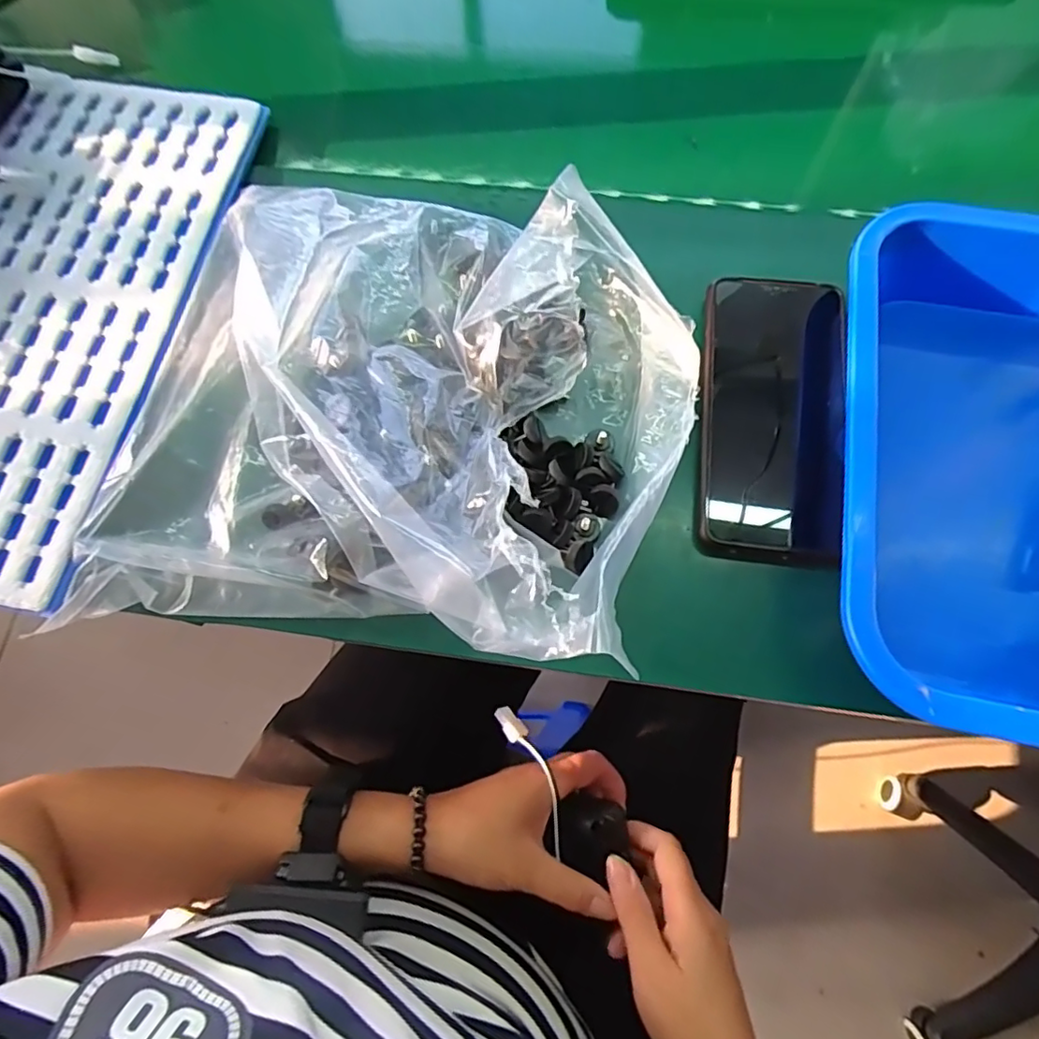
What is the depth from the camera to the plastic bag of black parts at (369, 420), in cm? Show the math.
Opposite edges: (133, 433), (693, 428)
Physical size across the line of sight ≈ 27.1 cm
Size in the image = √((693 − 133)² + (433 − 428)²) = 560 px
Focal length ≈ 580 px
Distance from the camera = focal length × physical size / size in the image = 580 × 27.1 / 560 = 28.1 cm
